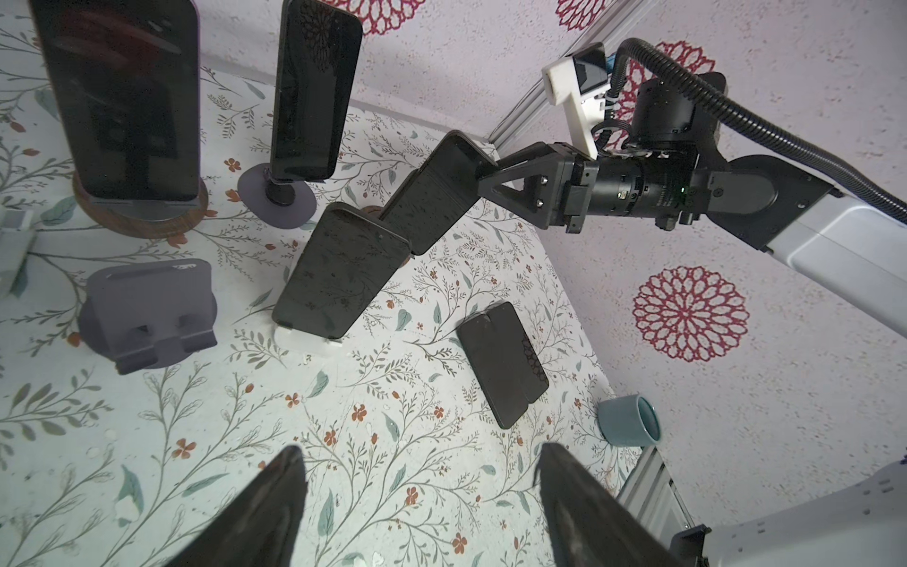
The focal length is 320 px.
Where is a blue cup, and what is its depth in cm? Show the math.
Location: (628, 420)
Endpoints: (599, 426), (656, 417)
Apparent span = sqrt((656 - 599)**2 + (426 - 417)**2) = 58 px
Real span ~ 9.7 cm
Depth = focal length * real span / apparent span = 320 * 9.7 / 58 = 53.5 cm
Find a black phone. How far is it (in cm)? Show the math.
Location: (436, 195)
Endpoints: (414, 171), (462, 215)
Apparent span = sqrt((462 - 414)**2 + (215 - 171)**2) = 65 px
Real span ~ 6.9 cm
Depth = focal length * real span / apparent span = 320 * 6.9 / 65 = 34.0 cm
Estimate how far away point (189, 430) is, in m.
0.247
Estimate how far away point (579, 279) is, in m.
0.735
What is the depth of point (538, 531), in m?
0.401
